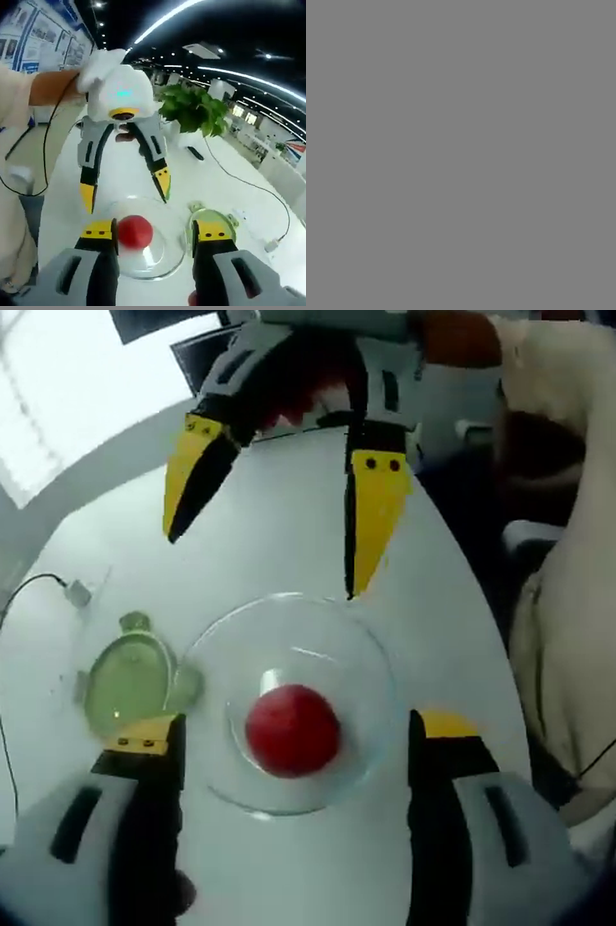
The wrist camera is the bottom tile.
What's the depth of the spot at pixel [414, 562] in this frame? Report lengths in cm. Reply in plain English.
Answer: About 28.8 cm.
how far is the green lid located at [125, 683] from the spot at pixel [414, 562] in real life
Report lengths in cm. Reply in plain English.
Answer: They're about 36.9 cm apart.
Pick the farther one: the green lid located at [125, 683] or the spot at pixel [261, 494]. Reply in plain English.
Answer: The spot at pixel [261, 494] sits farther back.
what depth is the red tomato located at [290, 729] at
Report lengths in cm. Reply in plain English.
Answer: That's 16.8 cm.
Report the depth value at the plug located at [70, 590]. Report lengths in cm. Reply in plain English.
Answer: The depth is 33.1 cm.
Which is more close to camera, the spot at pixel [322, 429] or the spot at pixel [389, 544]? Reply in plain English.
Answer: Should be the spot at pixel [389, 544].
